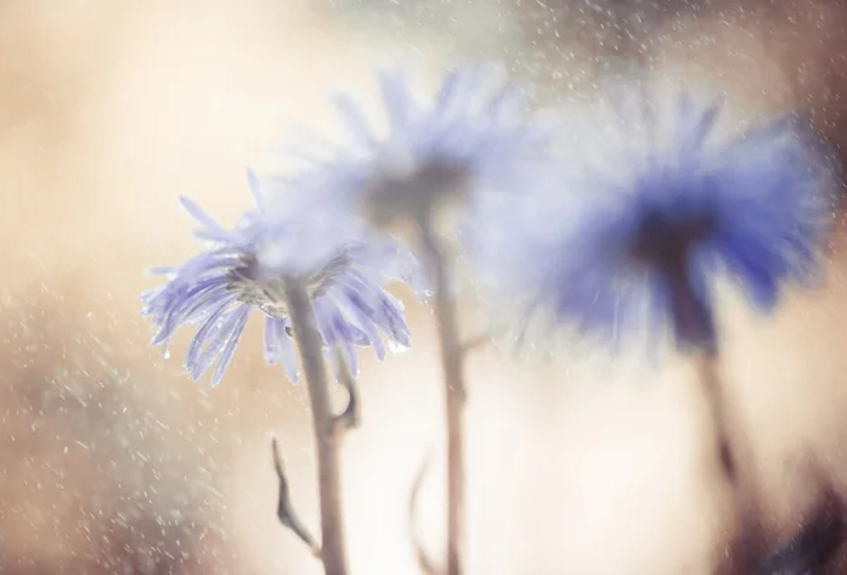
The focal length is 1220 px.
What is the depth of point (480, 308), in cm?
14.2
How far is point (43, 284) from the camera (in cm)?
14.8
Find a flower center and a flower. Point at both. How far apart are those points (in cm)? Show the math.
Flower center: at (274, 284), depth ≈ 13.5 cm
Flower: at (661, 225), depth ≈ 13.9 cm
Offset in the image plane ≈ 4.4 cm
Depth offset = 13.9 - 13.5 = 0.4 cm
Straight-line distance = √(offset in the image plane² + depth offset²) = √(4.4² + 0.4²) = 4.4 cm
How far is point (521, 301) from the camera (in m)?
0.141
